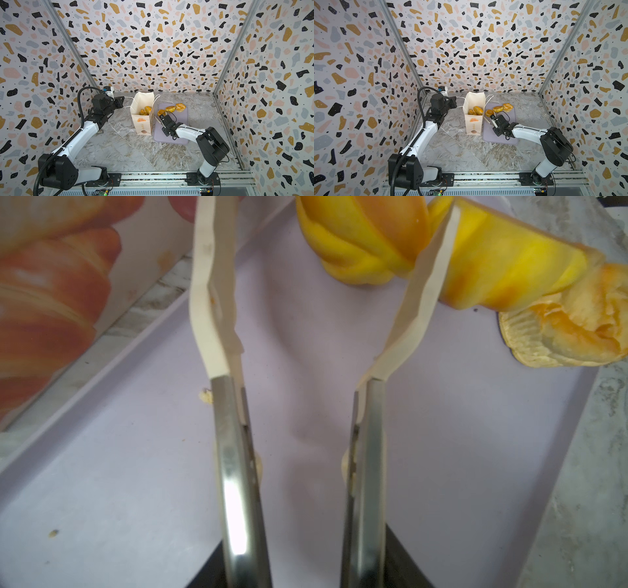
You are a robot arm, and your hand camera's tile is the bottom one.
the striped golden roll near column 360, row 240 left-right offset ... Right by 1.0 inches
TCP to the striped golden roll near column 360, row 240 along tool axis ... 2.3 inches
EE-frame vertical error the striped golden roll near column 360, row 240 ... Up by 3.9 inches
